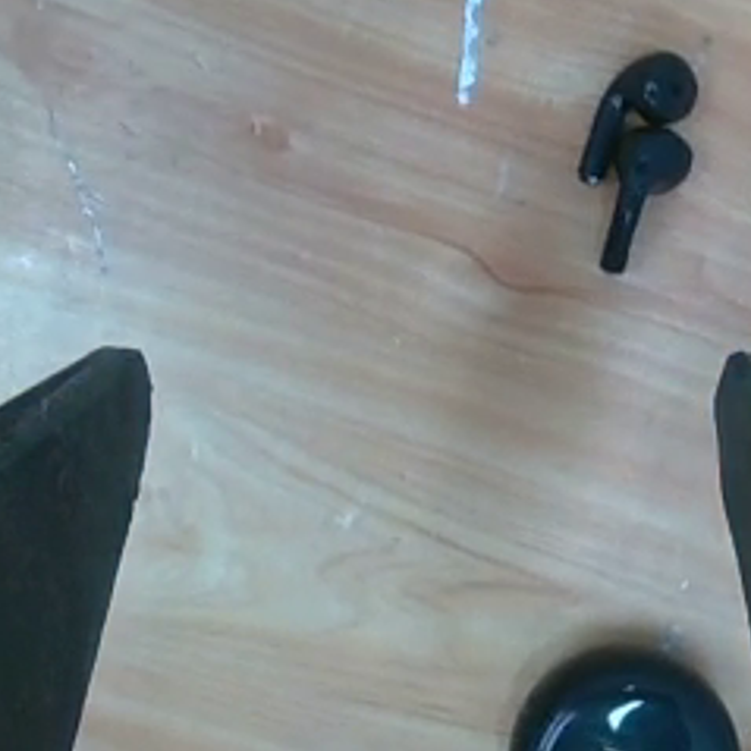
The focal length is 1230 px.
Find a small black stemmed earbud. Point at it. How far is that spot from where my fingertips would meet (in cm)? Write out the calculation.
Where the fingertips would meet: pixel (427, 388), depth ≈ 14.9 cm
Small black stemmed earbud: pixel (661, 86), depth ≈ 25.6 cm
Ahead = object depth − fingertip depth = 25.6 − 14.9 = 10.7 cm
Right of the fingertips ≈ 4.4 cm
Down from the fingertips ≈ -4.9 cm
Distance = √(ahead² + right² + down²) = √(10.7² + 4.4² + (-4.9)²) = 12.6 cm
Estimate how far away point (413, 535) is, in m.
0.268
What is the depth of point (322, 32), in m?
0.263
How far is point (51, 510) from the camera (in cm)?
11.9
